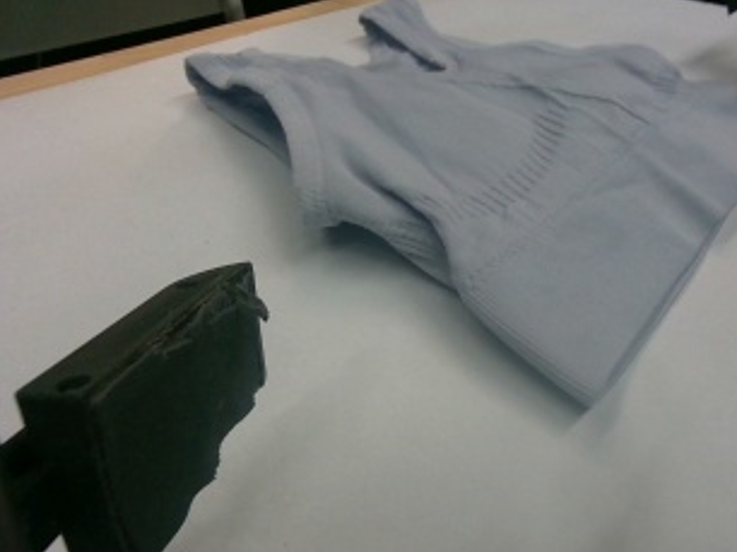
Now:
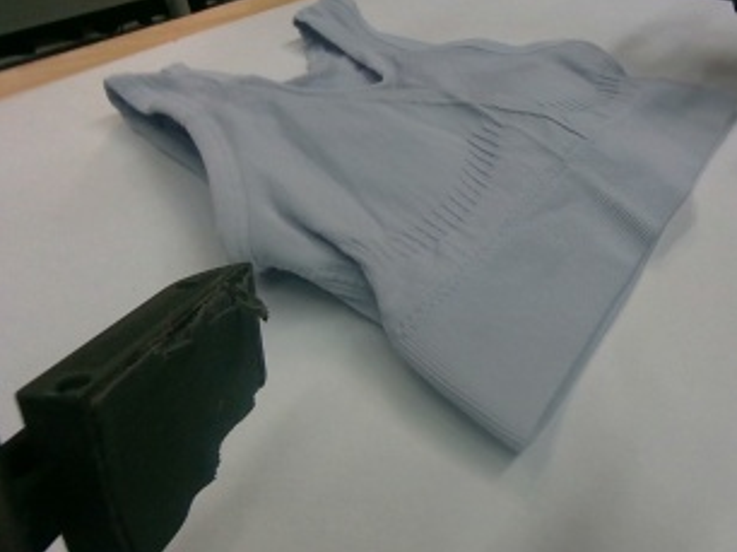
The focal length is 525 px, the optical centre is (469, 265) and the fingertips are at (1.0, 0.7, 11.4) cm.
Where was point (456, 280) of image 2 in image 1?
[524, 242]
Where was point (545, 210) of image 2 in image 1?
[610, 187]
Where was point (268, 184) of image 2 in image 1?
[343, 145]
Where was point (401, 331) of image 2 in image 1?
[470, 283]
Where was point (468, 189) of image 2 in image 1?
[534, 163]
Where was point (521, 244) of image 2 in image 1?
[587, 216]
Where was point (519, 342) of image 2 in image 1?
[587, 304]
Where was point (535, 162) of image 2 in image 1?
[600, 143]
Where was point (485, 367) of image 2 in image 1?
[554, 323]
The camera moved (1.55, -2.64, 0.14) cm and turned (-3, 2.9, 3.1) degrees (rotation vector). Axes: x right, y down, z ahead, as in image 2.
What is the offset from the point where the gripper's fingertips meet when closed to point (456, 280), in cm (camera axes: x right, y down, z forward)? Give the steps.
Same point in image 1: (524, 242)
Lens distortion: small
With the camera's turn undone = (524, 242) rotated by (3, -2.9, -3.1) degrees = (495, 212)
Disparity in y = 212 − 280 = -68 px
Pixels from centre = 212 − 265 = -53 px
Depth = (focal length × move down − pixels from centre × move ahead) / disparity = (525 × (-2.64) − (-53) × 0.14) / (-68) = (-1386 − (-7.42)) / (-68) = -1378.58 / (-68) = 20.3 cm
Right of the camera = (x − centre x) × depth / focal length = (456 − 469) × 20.3 / 525 = -0.5 cm
Down from the camera = (y − centre y) × depth / focal length = (280 − 265) × 20.3 / 525 = 0.6 cm
From the fingertips = (right, down, depth) − fingertips = (-0.5, 0.6, 20.3) − (1.0, 0.7, 11.4) = (-1.5, -0.1, 8.9) cm
Between the fingers? no
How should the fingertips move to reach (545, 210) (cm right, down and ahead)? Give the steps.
Same point in image 1: (610, 187)
Lens distortion: small
With the camera's turn undone = (610, 187) rotated by (3, -2.9, -3.1) degrees = (578, 153)
Disparity in y = 153 − 210 = -57 px
Pixels from centre = 153 − 265 = -112 px
Depth = (focal length × move down − pixels from centre × move ahead) / disparity = (525 × (-2.64) − (-112) × 0.14) / (-57) = (-1386 − (-15.68)) / (-57) = -1370.32 / (-57) = 24.0 cm
Right of the camera = (x − centre x) × depth / focal length = (545 − 469) × 24.0 / 525 = 3.5 cm
Down from the camera = (y − centre y) × depth / focal length = (210 − 265) × 24.0 / 525 = -2.5 cm
From the fingertips = (right, down, depth) − fingertips = (3.5, -2.5, 24.0) − (1.0, 0.7, 11.4) = (2.5, -3.2, 12.6) cm
Between the fingers? no
